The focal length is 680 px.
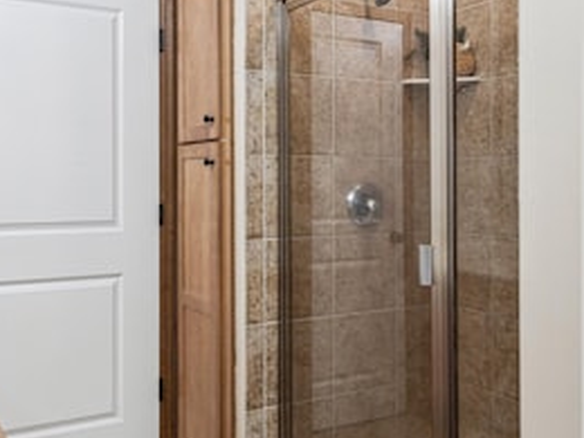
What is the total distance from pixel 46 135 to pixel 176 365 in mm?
1082

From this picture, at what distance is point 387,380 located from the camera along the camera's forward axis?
218 centimetres

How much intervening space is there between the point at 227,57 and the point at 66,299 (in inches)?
44.8

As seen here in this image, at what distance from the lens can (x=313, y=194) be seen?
2.37m

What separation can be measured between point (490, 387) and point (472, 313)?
224 millimetres

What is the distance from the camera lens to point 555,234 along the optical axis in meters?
1.19

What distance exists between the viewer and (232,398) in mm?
2471

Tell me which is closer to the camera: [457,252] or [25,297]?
[457,252]

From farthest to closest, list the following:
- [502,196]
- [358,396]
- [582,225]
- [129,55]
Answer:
[129,55] > [358,396] > [502,196] > [582,225]

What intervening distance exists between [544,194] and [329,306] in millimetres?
1246

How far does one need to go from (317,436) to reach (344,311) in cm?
46

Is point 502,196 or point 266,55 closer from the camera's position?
point 502,196

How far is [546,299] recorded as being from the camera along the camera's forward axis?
122 centimetres

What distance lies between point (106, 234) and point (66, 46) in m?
0.76

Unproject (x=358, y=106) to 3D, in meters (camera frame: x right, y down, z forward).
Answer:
(0.21, -0.36, 2.18)

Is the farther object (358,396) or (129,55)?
(129,55)

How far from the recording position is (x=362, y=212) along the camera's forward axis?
220 cm

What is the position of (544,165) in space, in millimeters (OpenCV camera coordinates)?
(439, -97, 1203)

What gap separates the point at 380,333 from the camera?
220cm

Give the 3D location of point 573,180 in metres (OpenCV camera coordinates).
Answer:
(0.47, -0.07, 1.15)

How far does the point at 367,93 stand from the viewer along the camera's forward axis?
2.14 m

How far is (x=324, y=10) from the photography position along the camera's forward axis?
226 centimetres

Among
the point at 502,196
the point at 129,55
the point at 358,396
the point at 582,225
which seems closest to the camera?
the point at 582,225
